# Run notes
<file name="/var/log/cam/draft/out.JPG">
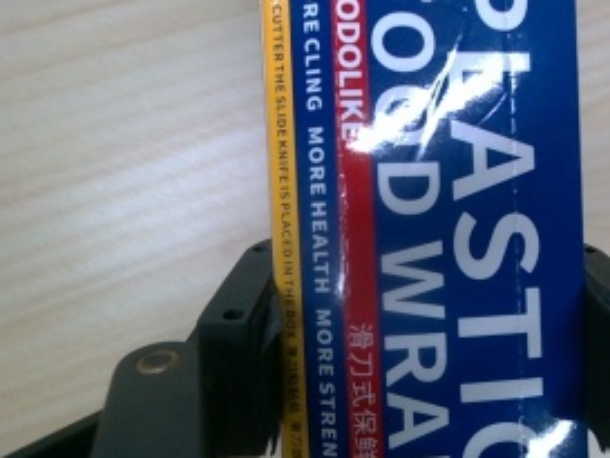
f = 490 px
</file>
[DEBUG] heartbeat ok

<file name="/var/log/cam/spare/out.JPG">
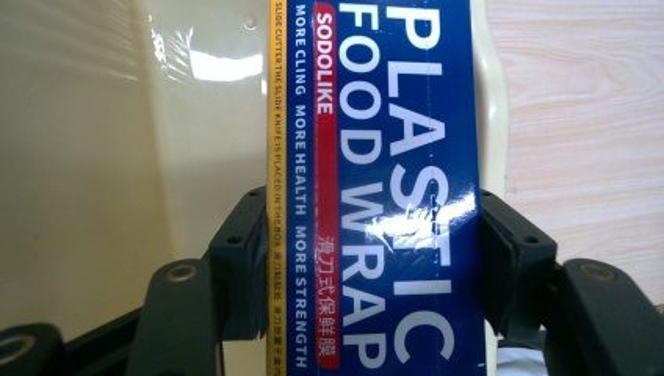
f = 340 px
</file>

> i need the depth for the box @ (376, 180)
8.3 centimetres.
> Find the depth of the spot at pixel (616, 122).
30.7 centimetres.
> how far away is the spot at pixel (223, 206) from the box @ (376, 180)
18.5 centimetres.
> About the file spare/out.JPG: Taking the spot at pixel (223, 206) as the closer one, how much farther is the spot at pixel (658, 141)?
7.8 centimetres.
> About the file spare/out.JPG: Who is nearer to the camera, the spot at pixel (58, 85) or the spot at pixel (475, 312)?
The spot at pixel (475, 312).
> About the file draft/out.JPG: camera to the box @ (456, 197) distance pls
7.9 centimetres.
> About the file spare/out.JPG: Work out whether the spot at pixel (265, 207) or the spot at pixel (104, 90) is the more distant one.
The spot at pixel (104, 90).
